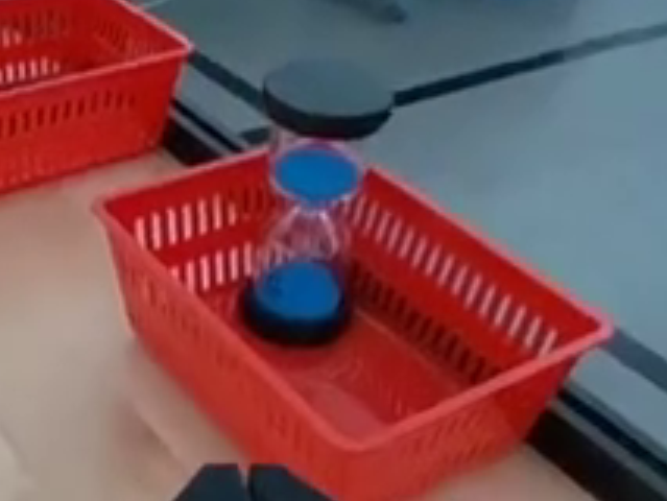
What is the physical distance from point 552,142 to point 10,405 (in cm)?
207.0

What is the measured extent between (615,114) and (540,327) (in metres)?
2.202

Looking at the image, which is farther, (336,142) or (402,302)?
(402,302)

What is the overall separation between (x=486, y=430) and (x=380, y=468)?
1.87 inches

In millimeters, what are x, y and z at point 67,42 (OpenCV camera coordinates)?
(-149, -116, 557)

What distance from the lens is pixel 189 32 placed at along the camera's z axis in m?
2.641

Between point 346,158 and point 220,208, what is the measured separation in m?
0.060

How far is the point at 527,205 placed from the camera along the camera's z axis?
6.875 feet

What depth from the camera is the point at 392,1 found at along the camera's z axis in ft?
9.266

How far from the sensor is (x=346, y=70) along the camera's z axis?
37.2 centimetres

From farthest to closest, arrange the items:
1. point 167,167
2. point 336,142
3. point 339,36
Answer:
point 339,36 → point 167,167 → point 336,142

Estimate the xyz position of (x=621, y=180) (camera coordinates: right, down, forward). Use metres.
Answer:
(0.567, -0.137, 2.218)

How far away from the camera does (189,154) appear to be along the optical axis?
1.645 feet

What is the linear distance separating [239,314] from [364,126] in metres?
0.098

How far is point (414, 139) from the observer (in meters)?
2.278

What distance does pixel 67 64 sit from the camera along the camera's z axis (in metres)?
0.560

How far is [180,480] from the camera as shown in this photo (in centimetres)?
33.1

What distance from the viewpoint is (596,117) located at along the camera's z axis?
2.441 m

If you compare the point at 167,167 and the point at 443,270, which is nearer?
the point at 443,270

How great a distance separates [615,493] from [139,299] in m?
0.174

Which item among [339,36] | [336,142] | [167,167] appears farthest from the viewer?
[339,36]

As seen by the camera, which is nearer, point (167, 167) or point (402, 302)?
point (402, 302)

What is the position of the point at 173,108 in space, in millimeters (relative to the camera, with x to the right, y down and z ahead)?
(-82, -71, 511)
